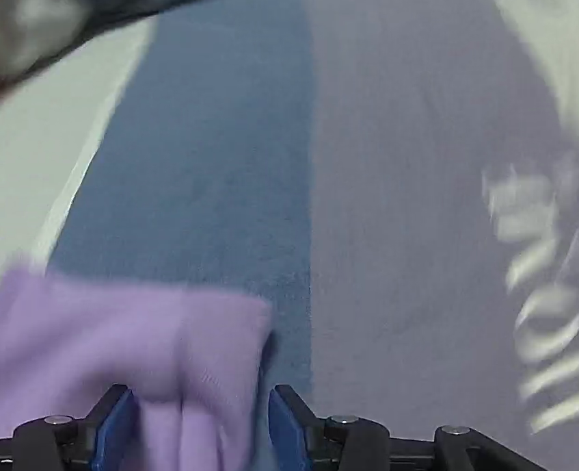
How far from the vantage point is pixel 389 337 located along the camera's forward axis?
187mm

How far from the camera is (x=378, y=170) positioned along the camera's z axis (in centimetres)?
24.2

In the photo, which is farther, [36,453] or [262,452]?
[262,452]

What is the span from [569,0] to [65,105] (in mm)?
398

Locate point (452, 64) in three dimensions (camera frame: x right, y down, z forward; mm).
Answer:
(101, -104, 286)

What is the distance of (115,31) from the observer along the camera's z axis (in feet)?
1.352

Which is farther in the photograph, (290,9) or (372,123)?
(290,9)

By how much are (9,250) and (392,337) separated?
213 mm

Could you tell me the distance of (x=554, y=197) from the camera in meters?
0.213

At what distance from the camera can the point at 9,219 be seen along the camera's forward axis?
275 mm

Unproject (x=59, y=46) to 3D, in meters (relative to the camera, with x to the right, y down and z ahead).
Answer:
(-0.202, -0.178, 0.405)

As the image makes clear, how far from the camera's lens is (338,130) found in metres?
0.266

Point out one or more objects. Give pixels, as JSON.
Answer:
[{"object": "purple sweatshirt", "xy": [180, 363]}]

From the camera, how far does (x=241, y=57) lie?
13.06 inches

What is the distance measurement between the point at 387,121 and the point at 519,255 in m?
0.104

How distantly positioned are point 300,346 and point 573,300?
0.113m

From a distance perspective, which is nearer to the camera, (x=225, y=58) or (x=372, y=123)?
(x=372, y=123)

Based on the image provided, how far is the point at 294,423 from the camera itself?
0.351ft
